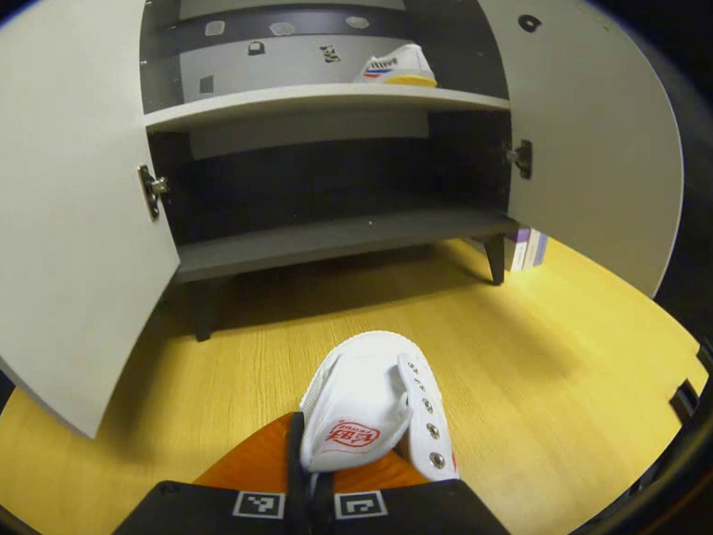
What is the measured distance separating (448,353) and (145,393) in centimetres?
36.6

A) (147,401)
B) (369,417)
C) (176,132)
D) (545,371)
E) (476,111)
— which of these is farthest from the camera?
(476,111)

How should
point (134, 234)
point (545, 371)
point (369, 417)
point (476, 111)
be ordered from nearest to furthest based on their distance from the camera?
1. point (369, 417)
2. point (134, 234)
3. point (545, 371)
4. point (476, 111)

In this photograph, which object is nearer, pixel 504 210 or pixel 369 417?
pixel 369 417

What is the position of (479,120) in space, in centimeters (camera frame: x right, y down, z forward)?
(21.0, -26.7, 39.7)

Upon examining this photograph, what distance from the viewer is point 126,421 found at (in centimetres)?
21.2

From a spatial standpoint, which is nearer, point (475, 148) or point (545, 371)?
point (545, 371)

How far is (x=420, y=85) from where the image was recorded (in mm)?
286

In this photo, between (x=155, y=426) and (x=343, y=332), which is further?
(x=343, y=332)

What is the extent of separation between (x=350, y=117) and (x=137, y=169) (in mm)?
422

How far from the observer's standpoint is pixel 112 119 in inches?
6.00

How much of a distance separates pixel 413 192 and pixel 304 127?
24.3 centimetres

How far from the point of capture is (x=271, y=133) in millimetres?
481

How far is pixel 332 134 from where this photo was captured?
20.29 inches

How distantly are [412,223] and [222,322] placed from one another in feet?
0.99

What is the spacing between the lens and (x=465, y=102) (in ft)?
1.01

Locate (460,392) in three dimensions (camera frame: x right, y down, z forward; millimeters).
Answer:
(113, 144, 272)

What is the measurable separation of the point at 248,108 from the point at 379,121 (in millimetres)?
325

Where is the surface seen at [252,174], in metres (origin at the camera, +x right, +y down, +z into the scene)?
(-0.189, -0.201, 0.508)

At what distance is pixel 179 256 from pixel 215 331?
0.13m

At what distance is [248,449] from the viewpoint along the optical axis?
9.3 centimetres

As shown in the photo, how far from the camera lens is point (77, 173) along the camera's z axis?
0.12 m

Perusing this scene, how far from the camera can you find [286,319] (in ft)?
1.29
